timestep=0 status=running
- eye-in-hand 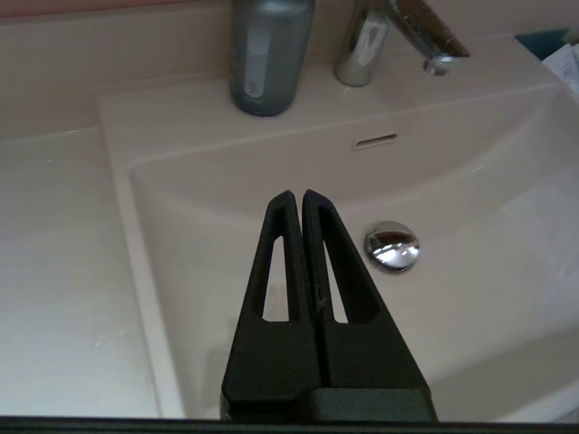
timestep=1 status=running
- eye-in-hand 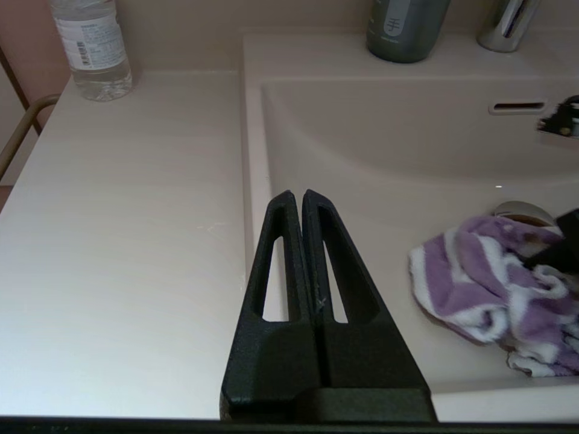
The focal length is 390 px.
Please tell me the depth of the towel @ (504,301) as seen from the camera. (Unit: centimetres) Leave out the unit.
33.4

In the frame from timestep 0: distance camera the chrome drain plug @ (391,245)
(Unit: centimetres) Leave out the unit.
49.1

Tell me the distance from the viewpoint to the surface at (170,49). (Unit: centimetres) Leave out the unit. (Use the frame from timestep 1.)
48.3

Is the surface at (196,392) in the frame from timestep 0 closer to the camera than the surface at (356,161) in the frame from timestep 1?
Yes

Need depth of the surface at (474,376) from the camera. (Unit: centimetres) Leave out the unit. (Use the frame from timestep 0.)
40.3

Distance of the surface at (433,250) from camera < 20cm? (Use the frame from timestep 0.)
No

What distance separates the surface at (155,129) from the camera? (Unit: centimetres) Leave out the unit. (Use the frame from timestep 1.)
41.8

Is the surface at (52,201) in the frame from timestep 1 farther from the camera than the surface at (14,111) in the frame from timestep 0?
No

